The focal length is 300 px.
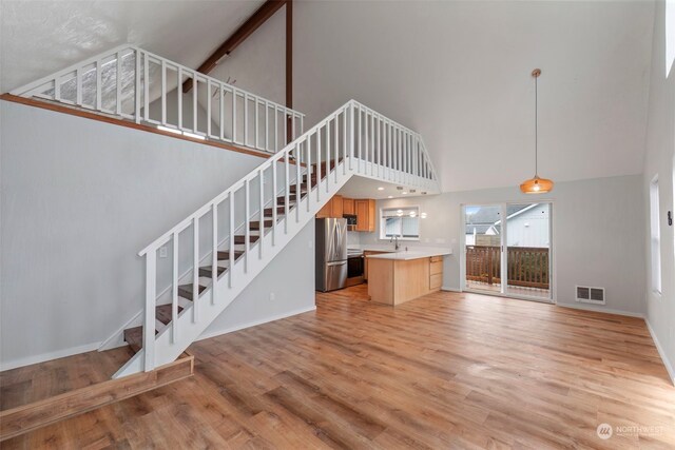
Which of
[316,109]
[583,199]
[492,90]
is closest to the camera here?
[492,90]

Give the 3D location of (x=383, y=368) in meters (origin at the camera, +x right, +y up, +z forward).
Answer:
(0.44, -1.38, 2.88)

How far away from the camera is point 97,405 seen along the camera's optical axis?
88.6 inches

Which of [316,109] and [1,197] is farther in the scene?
[316,109]

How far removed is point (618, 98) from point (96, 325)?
21.7ft

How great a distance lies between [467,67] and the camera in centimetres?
431

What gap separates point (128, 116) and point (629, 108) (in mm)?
6054

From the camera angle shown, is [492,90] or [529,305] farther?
[529,305]

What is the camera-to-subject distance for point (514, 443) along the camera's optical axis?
1.87 meters

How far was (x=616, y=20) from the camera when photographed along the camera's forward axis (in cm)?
326

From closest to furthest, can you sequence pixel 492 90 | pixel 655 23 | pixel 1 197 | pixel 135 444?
pixel 135 444 → pixel 1 197 → pixel 655 23 → pixel 492 90

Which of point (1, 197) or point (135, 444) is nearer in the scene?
point (135, 444)

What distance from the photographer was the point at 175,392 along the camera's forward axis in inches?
96.7

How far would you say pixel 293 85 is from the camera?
650 cm

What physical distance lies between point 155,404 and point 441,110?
5284mm

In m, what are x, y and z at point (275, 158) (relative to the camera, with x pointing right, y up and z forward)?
(-0.68, 0.74, 3.32)

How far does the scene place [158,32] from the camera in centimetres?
337

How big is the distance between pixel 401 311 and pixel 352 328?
4.03ft

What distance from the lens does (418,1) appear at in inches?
159

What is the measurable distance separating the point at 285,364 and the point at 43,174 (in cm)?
285

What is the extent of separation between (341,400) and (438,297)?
164 inches

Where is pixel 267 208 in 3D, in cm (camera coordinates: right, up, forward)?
(-96, 23, 411)

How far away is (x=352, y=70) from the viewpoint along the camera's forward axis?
5.36 m
